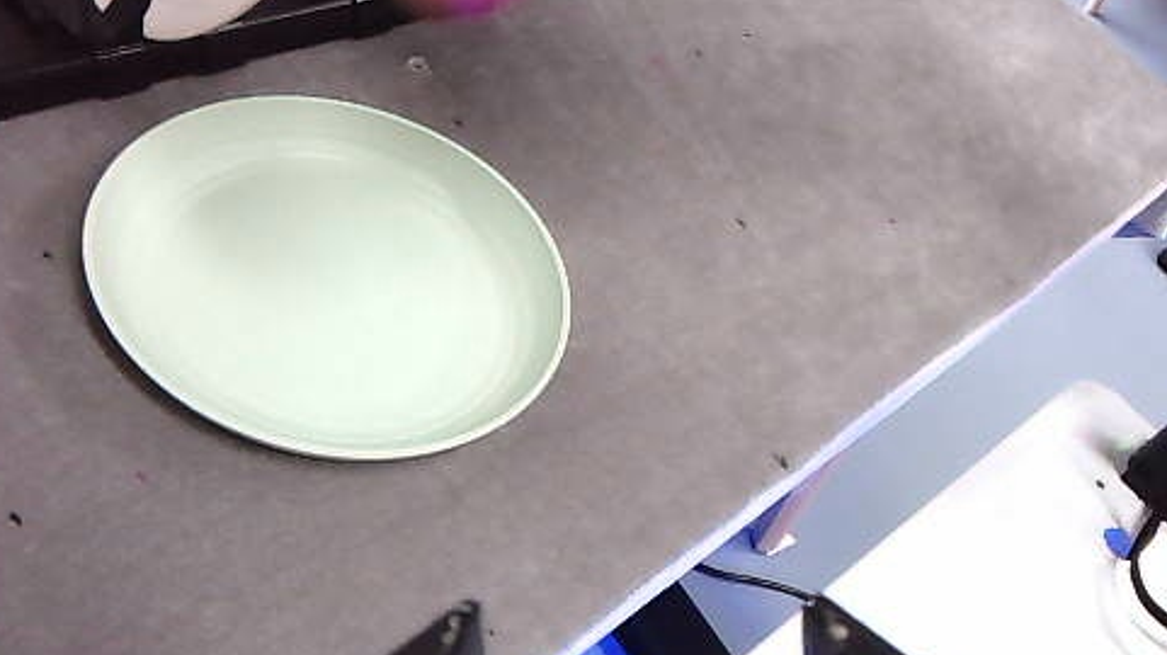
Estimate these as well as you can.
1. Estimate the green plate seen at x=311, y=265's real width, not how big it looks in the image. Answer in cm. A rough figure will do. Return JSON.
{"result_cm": 20}
